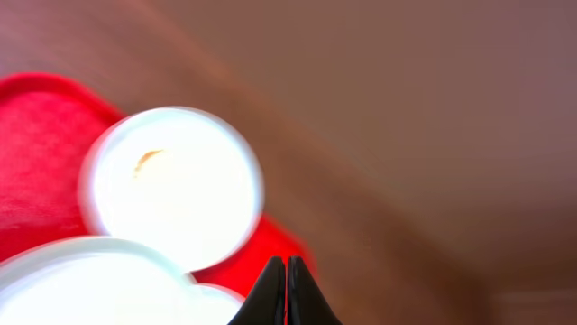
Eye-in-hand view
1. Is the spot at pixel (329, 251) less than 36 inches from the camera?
Yes
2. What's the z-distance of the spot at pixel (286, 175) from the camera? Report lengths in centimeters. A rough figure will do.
49 centimeters
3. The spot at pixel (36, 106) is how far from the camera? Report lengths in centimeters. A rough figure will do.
29 centimeters
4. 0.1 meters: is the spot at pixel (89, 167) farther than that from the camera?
Yes
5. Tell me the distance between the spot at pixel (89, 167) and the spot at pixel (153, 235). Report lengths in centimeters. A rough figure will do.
10 centimeters
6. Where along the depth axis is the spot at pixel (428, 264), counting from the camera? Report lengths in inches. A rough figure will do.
26 inches
